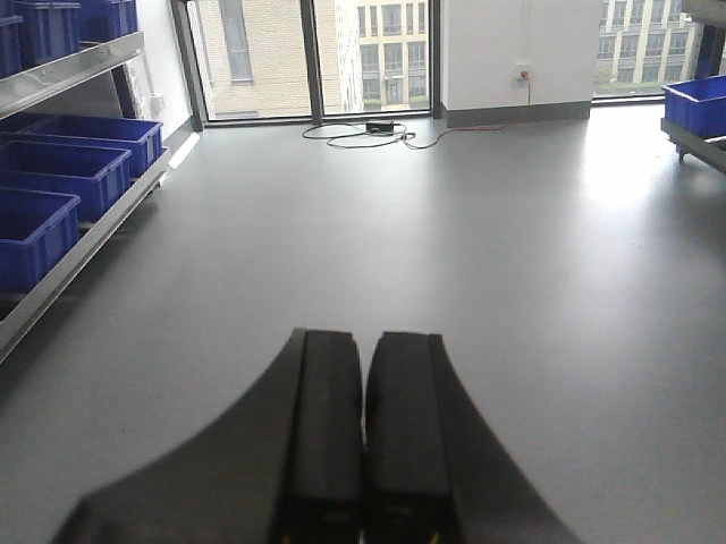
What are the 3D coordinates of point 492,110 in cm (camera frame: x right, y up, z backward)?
(85.0, 82.1, -341.7)

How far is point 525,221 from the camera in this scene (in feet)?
7.245

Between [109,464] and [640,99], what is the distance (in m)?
3.646

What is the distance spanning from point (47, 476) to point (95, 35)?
69.84 inches

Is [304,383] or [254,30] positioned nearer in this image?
[304,383]

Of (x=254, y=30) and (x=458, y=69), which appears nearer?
(x=458, y=69)

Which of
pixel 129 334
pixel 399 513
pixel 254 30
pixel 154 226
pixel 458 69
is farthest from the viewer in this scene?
pixel 254 30

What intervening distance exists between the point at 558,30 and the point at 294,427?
356.7 cm

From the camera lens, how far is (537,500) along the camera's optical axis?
0.092 meters

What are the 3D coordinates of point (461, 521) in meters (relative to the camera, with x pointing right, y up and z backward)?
(0.015, -0.038, -0.077)

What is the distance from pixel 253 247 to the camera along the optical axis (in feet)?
7.123

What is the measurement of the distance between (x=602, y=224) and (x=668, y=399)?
37.33 inches

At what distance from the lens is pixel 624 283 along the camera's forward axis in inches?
69.43

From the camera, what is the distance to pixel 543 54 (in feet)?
10.740

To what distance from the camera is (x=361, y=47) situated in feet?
12.008

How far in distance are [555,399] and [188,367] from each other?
958 mm

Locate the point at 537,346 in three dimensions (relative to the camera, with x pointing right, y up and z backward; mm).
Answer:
(499, -278, -1521)

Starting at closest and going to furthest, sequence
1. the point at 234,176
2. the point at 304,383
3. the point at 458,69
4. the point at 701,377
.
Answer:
the point at 304,383 → the point at 701,377 → the point at 234,176 → the point at 458,69

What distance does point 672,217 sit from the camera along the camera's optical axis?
2.148 m

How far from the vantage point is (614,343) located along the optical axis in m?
1.504

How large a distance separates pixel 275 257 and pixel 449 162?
4.064 ft

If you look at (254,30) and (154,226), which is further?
(254,30)

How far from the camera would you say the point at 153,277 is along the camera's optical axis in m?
2.016
